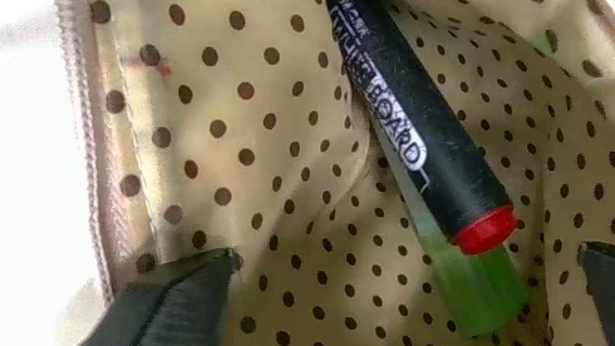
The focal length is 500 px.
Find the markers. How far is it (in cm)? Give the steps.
Location: (426, 172)
Edges: (374, 117), (432, 83)
Span in the image = sqrt((432 - 374)^2 + (117 - 83)^2) = 67 px
Physical span ≈ 1.8 cm
Distance from the camera = focal length * physical span / span in the image = 500 * 1.8 / 67 = 13.4 cm
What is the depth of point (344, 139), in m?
0.14
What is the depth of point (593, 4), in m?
0.07
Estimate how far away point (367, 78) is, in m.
0.14
